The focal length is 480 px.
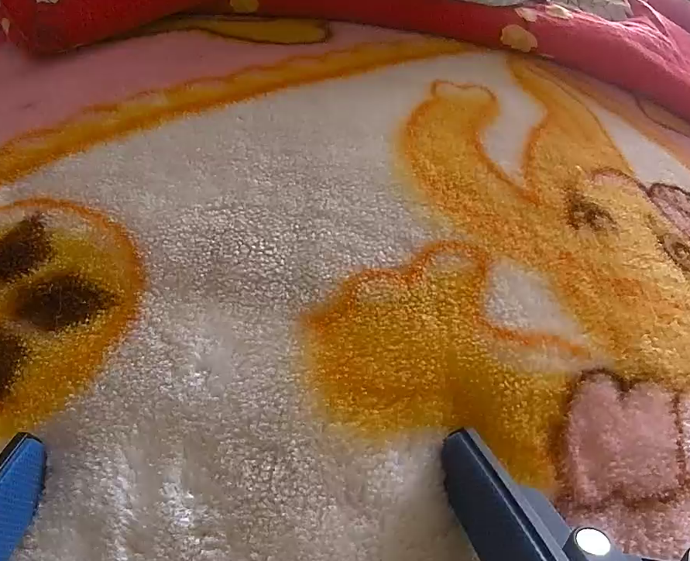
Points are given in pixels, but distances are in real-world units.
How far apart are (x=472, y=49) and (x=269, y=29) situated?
0.125m

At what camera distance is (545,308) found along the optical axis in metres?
0.146

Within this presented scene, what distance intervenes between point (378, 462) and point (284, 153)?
0.116 metres

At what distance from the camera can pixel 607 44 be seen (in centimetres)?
27.5

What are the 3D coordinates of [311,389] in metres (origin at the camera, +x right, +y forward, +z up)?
(-0.008, 0.117, -0.027)

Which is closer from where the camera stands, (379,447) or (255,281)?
(379,447)

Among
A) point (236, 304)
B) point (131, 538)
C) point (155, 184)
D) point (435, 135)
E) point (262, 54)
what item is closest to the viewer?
point (131, 538)

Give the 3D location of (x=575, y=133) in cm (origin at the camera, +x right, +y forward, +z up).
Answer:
(12.6, 22.7, 7.8)

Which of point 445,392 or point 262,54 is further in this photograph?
point 262,54

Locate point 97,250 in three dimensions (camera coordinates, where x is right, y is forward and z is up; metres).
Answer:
(-0.074, 0.130, 0.010)

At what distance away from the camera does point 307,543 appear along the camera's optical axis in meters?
0.093

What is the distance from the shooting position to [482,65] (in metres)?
0.258

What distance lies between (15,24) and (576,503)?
281mm

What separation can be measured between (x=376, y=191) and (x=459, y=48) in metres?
0.164

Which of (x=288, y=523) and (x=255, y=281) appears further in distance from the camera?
(x=255, y=281)

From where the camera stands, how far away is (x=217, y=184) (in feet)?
0.519

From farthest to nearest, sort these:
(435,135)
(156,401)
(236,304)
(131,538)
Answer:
(435,135)
(236,304)
(156,401)
(131,538)

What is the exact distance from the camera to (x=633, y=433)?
0.405 feet

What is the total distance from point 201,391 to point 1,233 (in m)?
0.082

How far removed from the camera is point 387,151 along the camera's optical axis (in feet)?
0.602

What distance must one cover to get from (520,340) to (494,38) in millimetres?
222

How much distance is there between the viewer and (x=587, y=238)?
173 mm

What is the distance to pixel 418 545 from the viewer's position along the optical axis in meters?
0.096
